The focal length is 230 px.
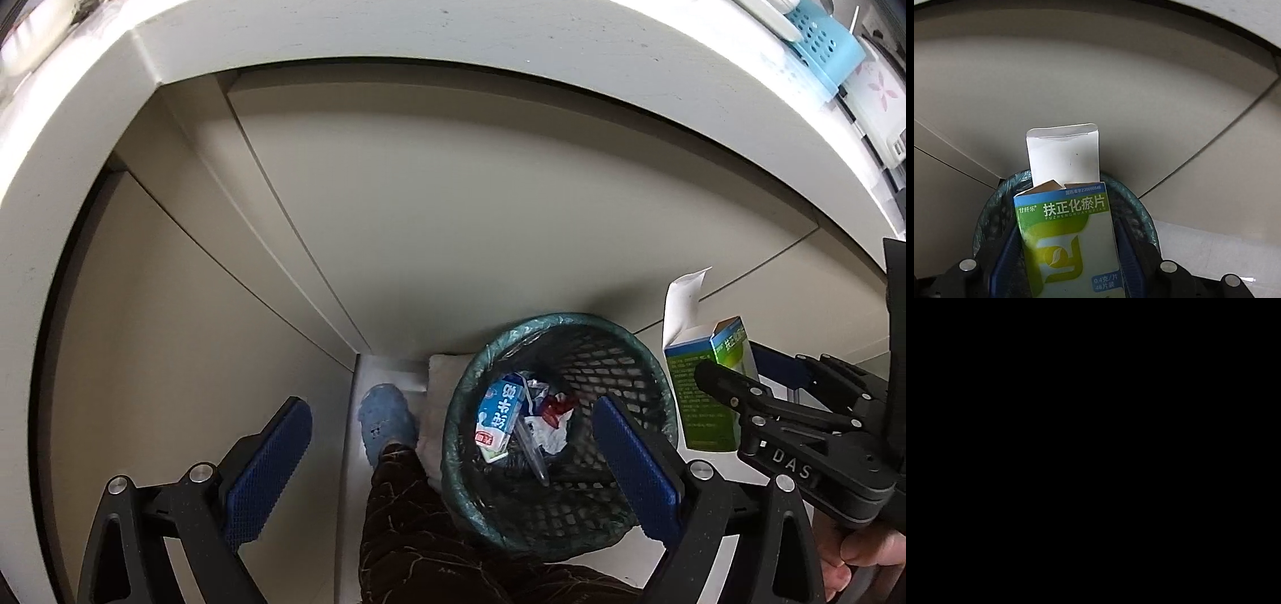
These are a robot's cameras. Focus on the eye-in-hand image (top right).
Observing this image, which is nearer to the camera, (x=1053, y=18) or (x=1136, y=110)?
(x=1053, y=18)

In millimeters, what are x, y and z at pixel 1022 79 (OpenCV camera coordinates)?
(-52, -49, 148)

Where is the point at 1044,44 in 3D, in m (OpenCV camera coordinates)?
(-0.027, -0.057, 0.110)

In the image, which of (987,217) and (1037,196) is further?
(987,217)

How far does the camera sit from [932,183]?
0.406 meters

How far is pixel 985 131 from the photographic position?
28.5 centimetres

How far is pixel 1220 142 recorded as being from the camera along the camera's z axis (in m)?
0.154

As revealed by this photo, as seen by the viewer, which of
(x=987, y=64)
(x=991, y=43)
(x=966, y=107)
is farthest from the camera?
(x=966, y=107)

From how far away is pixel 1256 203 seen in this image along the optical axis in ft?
0.817

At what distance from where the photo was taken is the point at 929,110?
0.252 m

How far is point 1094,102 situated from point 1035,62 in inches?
1.97

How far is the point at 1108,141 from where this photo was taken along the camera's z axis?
0.214 meters

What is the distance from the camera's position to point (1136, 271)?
0.241ft

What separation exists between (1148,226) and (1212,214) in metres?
0.181

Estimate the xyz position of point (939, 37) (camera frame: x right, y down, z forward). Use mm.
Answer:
(-100, -77, 108)

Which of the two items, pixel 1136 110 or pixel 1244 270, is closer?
pixel 1136 110

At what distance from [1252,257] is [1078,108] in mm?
1022

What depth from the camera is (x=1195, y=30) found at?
7.8 cm

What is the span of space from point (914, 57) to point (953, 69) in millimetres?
41

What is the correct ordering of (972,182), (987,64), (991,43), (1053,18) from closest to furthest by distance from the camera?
(1053,18) → (991,43) → (987,64) → (972,182)

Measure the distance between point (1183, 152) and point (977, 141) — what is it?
33.0 centimetres

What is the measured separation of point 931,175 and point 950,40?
41.6cm

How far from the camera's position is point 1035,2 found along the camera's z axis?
83mm
